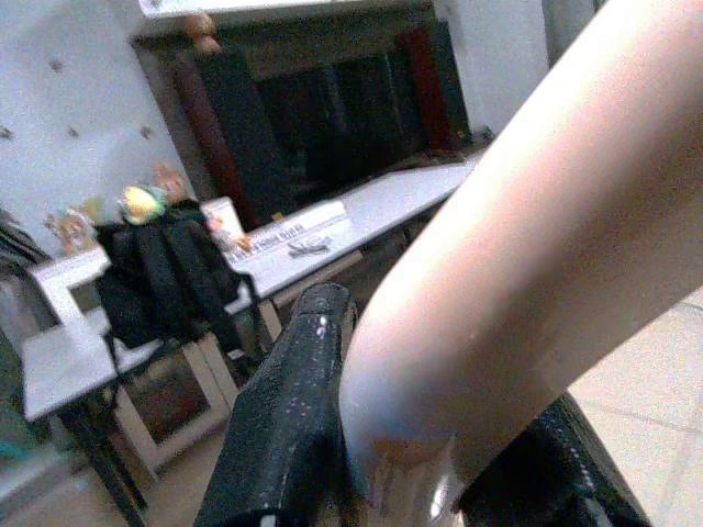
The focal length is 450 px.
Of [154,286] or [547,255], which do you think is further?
[154,286]

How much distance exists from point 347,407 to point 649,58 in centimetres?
5.6

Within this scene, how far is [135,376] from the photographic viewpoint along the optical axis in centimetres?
88.5

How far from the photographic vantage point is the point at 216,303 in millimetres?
891

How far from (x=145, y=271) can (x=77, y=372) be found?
311 millimetres

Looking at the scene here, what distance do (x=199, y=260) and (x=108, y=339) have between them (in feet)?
0.820

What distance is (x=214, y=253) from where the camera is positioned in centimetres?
95.4

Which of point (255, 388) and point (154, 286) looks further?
point (154, 286)

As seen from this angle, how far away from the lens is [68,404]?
2.725 ft

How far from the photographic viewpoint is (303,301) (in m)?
0.098

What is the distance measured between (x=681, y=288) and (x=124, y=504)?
1.111 m

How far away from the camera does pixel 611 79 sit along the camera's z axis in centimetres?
5.2

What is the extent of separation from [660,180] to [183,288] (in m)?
0.907

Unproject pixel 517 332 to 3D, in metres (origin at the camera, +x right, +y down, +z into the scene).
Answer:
(0.023, 0.010, 0.061)

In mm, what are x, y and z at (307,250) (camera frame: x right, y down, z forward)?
(-130, -28, 1313)

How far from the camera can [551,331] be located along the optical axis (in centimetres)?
6.1

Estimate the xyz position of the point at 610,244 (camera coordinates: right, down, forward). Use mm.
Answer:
(32, -2, 55)

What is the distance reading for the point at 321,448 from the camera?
0.185ft

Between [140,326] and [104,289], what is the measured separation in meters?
0.105

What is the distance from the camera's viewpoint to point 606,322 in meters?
0.063

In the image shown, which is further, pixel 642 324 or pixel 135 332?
pixel 135 332
